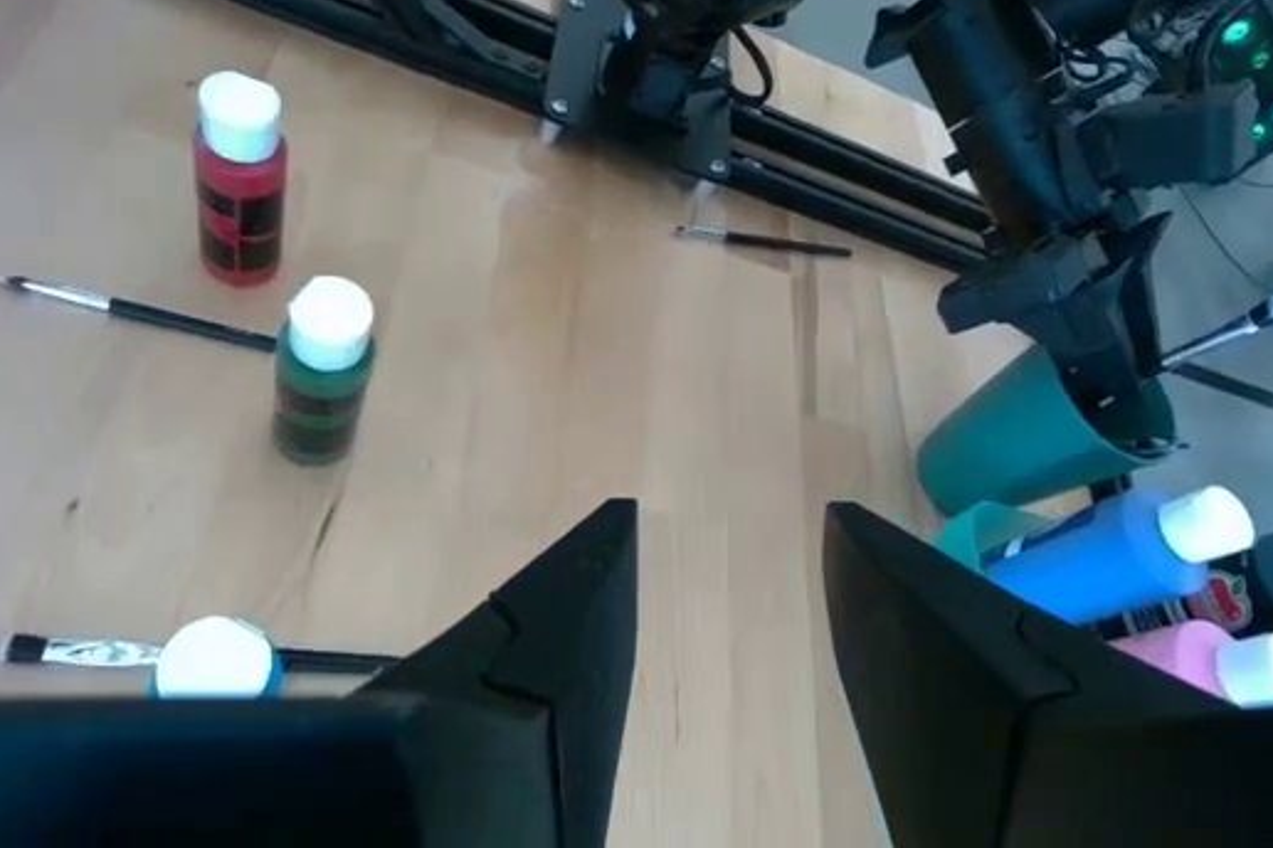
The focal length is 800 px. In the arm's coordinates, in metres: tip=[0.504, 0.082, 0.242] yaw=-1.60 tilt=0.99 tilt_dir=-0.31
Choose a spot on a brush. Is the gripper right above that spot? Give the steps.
Brush: pixel (30, 649)
Spot straight below the gripper: (433, 773)
Offset right in the image: about -0.142 m
Offset up in the image: about 0.029 m
Image right, in the arm's axes = (cos(yaw), sin(yaw)) = (cos(-1.60), sin(-1.60)) = (-0.029, -1.000)
Image up, in the arm's axes = (-sin(yaw), cos(yaw)) = (1.000, -0.029)
Move = offset right * image right + offset up * image up = -0.142 * (-0.029, -1.000) + 0.029 * (1.000, -0.029) = (0.033, 0.141) m
Goal = tip + move = (0.504, 0.082) + (0.033, 0.141) = (0.537, 0.223) m
Length of the move = sqrt(0.033^2 + 0.141^2) = 0.145 m
Lined up (within 0.02 m)? 0.145 >= 0.02, so no
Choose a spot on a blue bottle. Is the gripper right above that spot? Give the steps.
Blue bottle: pixel (1121, 555)
Spot straight below the gripper: (433, 773)
Offset right in the image: about 0.255 m
Offset up in the image: about 0.084 m
Image right, in the arm's axes = (cos(yaw), sin(yaw)) = (cos(-1.60), sin(-1.60)) = (-0.029, -1.000)
Image up, in the arm's axes = (-sin(yaw), cos(yaw)) = (1.000, -0.029)
Move = offset right * image right + offset up * image up = 0.255 * (-0.029, -1.000) + 0.084 * (1.000, -0.029) = (0.077, -0.257) m
Goal = tip + move = (0.504, 0.082) + (0.077, -0.257) = (0.581, -0.175) m
Length of the move = sqrt(0.077^2 + (-0.257)^2) = 0.268 m
Lined up (within 0.02 m)? 0.268 >= 0.02, so no
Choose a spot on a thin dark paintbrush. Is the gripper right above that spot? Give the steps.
Thin dark paintbrush: pixel (117, 306)
Spot straight below the gripper: (433, 773)
Offset right in the image: about -0.162 m
Offset up in the image: about 0.169 m
Image right, in the arm's axes = (cos(yaw), sin(yaw)) = (cos(-1.60), sin(-1.60)) = (-0.029, -1.000)
Image up, in the arm's axes = (-sin(yaw), cos(yaw)) = (1.000, -0.029)
Move = offset right * image right + offset up * image up = -0.162 * (-0.029, -1.000) + 0.169 * (1.000, -0.029) = (0.174, 0.157) m
Goal = tip + move = (0.504, 0.082) + (0.174, 0.157) = (0.678, 0.239) m
Length of the move = sqrt(0.174^2 + 0.157^2) = 0.234 m
Lined up (within 0.02 m)? 0.234 >= 0.02, so no
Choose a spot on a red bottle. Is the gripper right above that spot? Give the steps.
Red bottle: pixel (238, 144)
Spot straight below the gripper: (433, 773)
Offset right in the image: about -0.121 m
Offset up in the image: about 0.198 m
Image right, in the arm's axes = (cos(yaw), sin(yaw)) = (cos(-1.60), sin(-1.60)) = (-0.029, -1.000)
Image up, in the arm's axes = (-sin(yaw), cos(yaw)) = (1.000, -0.029)
Move = offset right * image right + offset up * image up = -0.121 * (-0.029, -1.000) + 0.198 * (1.000, -0.029) = (0.202, 0.115) m
Goal = tip + move = (0.504, 0.082) + (0.202, 0.115) = (0.706, 0.197) m
Length of the move = sqrt(0.202^2 + 0.115^2) = 0.232 m
Lined up (within 0.02 m)? 0.232 >= 0.02, so no
